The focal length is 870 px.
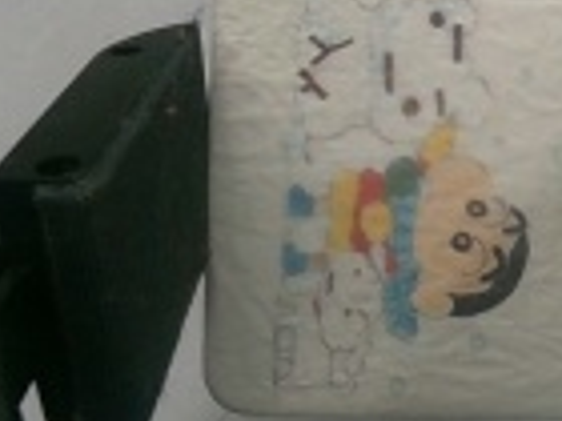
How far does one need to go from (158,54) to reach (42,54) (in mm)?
81

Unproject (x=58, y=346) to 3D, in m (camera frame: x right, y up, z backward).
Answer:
(-0.020, -0.012, -0.083)

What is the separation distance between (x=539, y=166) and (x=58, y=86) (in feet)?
0.34

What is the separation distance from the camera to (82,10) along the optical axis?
0.17 metres

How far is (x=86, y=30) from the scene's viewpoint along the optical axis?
173 mm

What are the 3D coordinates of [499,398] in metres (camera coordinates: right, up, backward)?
(0.025, -0.022, -0.098)

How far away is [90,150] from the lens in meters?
0.08

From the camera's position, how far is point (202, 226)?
0.10 meters

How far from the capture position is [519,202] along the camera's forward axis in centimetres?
9.9

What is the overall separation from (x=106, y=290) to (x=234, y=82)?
0.04m

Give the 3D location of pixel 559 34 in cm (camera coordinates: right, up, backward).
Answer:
(3.4, 2.1, -10.1)

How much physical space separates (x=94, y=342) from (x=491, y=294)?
0.04 m

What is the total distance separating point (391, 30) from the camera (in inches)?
4.06

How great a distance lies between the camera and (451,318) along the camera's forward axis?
0.325 feet

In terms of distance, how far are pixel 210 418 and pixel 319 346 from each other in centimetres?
5.4

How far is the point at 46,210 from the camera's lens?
7.6cm

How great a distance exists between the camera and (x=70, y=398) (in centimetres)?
8.6
